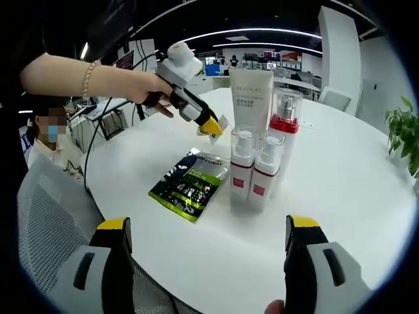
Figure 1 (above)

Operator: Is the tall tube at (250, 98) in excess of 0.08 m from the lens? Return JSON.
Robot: {"result": true}
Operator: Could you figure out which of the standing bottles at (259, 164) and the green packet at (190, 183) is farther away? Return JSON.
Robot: {"result": "green packet"}
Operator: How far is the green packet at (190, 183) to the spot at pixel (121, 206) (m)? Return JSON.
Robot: {"result_m": 0.151}
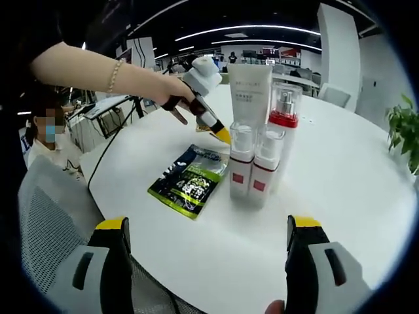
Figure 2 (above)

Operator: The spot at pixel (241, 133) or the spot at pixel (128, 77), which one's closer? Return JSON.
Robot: {"result": "spot at pixel (241, 133)"}
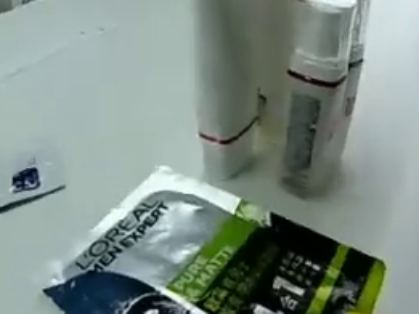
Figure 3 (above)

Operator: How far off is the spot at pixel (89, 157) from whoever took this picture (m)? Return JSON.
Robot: {"result_m": 0.254}
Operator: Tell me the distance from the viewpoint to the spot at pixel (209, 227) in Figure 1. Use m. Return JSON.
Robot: {"result_m": 0.185}
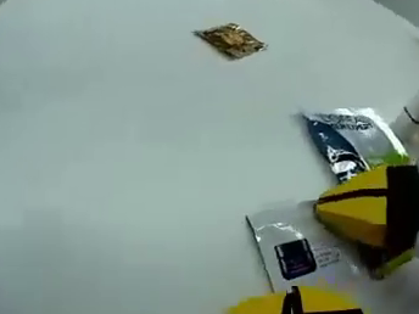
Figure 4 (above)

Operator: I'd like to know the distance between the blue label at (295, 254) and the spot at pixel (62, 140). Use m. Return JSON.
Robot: {"result_m": 0.171}
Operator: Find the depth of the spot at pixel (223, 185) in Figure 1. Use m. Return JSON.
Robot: {"result_m": 0.249}
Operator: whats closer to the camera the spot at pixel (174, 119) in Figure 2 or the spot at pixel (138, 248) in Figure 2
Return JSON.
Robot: {"result": "spot at pixel (138, 248) in Figure 2"}
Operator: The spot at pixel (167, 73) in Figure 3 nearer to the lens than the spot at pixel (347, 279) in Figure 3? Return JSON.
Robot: {"result": false}
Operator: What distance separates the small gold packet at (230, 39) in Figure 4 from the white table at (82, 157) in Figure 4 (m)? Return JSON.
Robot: {"result_m": 0.203}
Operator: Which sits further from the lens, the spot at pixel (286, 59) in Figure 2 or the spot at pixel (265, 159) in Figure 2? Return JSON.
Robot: {"result": "spot at pixel (286, 59) in Figure 2"}
